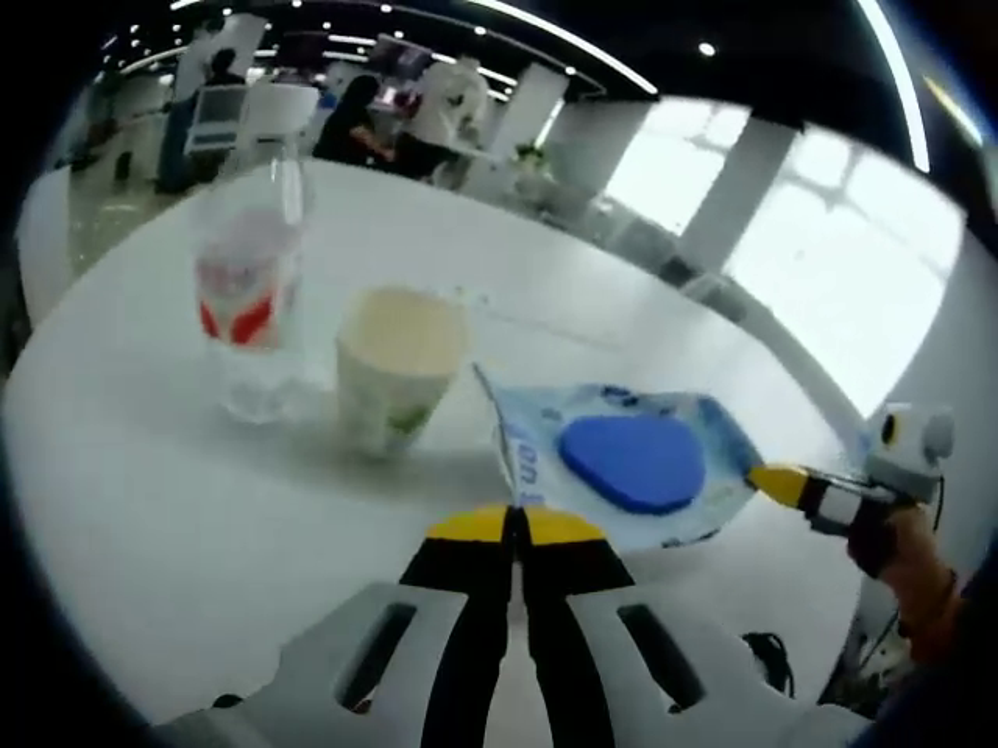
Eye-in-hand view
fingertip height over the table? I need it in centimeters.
The tips are 6.1 cm up.
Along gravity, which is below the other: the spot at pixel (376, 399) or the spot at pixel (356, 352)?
The spot at pixel (376, 399) is lower.
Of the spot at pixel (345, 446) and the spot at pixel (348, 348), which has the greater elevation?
The spot at pixel (348, 348) is higher.
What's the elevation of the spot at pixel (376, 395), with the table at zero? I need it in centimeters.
It's 5.8 cm up.
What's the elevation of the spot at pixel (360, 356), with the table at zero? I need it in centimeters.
Its height is 7.5 cm.
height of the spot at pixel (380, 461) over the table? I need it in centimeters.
It's 0.0 cm up.
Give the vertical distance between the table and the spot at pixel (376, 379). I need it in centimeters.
It's 6.8 cm up.
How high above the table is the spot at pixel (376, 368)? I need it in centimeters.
It's 7.5 cm up.
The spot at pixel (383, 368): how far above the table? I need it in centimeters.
It's 7.5 cm up.
